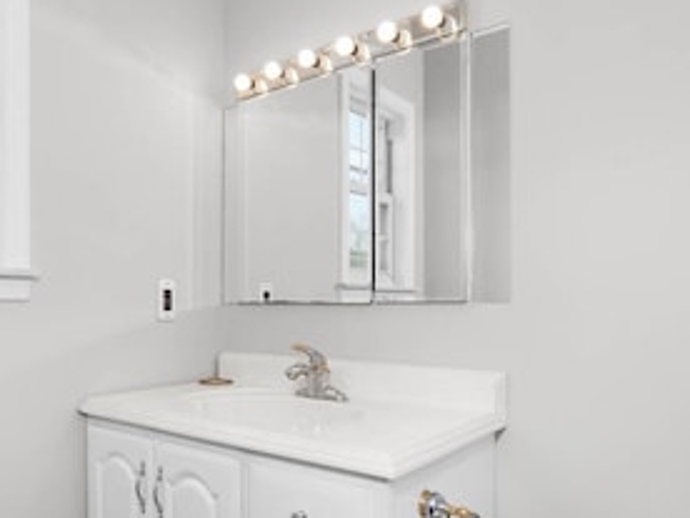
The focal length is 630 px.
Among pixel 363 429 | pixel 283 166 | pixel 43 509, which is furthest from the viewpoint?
pixel 283 166

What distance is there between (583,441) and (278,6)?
5.27ft

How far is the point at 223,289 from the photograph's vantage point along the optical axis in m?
2.18

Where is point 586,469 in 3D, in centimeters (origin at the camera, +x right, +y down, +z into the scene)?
(55, 49, 149)

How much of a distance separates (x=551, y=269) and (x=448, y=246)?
27 cm

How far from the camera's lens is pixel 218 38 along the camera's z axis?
2.25m

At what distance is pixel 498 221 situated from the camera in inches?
64.1

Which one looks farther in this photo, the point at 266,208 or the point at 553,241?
the point at 266,208

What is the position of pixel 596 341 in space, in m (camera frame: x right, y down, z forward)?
(0.56, 0.19, 1.49)

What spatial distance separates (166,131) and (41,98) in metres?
0.43

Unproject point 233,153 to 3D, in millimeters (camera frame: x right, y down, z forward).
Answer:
(-403, -365, 2192)

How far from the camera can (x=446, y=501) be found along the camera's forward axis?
1351 mm

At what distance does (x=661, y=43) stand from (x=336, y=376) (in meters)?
1.16

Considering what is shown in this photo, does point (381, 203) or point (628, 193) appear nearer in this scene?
point (628, 193)

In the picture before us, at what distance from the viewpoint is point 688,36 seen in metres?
1.42

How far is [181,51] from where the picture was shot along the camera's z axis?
2.10 meters

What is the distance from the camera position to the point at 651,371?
1423 millimetres

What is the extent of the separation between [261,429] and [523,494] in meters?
0.69

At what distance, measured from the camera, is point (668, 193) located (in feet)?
4.67

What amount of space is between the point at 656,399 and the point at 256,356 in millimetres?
1167

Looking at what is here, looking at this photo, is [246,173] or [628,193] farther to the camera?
[246,173]

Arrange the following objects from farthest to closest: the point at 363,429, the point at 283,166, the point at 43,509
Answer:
the point at 283,166
the point at 43,509
the point at 363,429

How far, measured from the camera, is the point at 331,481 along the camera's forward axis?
4.02ft
